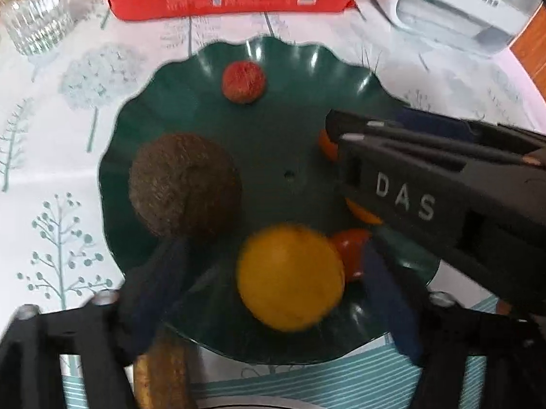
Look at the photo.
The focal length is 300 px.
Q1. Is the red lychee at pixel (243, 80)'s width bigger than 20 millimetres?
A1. Yes.

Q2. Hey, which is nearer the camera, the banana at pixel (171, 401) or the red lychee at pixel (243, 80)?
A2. The banana.

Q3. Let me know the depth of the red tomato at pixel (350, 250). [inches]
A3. 6.4 inches.

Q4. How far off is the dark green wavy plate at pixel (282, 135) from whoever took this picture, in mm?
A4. 219 millimetres.

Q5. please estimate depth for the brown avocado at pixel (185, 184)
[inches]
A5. 5.3 inches.

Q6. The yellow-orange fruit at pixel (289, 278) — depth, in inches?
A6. 5.0 inches.

